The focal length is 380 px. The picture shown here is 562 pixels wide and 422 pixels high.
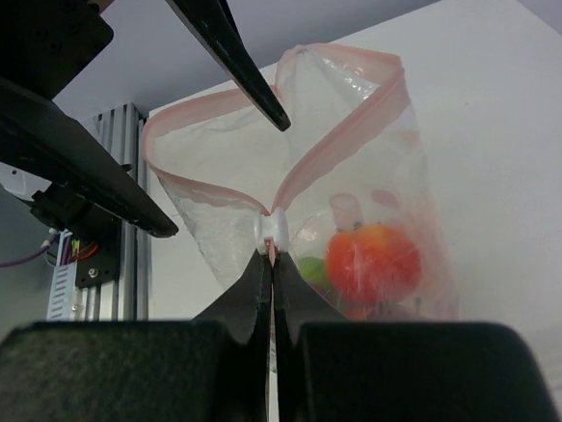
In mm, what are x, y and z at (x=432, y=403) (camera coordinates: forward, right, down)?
(29, 12, 15)

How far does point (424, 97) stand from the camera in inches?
23.19

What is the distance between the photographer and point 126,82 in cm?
75.3

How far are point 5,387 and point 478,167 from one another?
55.3 centimetres

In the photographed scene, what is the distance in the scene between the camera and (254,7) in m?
0.687

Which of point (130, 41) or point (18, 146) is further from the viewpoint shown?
point (130, 41)

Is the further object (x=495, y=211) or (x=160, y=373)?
(x=495, y=211)

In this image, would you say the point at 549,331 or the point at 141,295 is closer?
the point at 549,331

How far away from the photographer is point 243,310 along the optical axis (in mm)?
84

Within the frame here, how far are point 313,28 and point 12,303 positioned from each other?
722mm

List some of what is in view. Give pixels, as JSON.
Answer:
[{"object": "zip-top bag", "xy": [355, 169]}, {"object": "white slider", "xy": [273, 228]}, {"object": "zipper", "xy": [335, 144]}]

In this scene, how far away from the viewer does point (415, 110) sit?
0.578 metres

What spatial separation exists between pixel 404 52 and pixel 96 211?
0.574m

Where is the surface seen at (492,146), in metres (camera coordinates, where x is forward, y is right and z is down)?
(0.511, 0.287, -0.088)

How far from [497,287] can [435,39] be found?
1.488 feet

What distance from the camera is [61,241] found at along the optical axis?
62.1 centimetres

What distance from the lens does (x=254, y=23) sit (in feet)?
2.332

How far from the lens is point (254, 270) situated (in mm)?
114
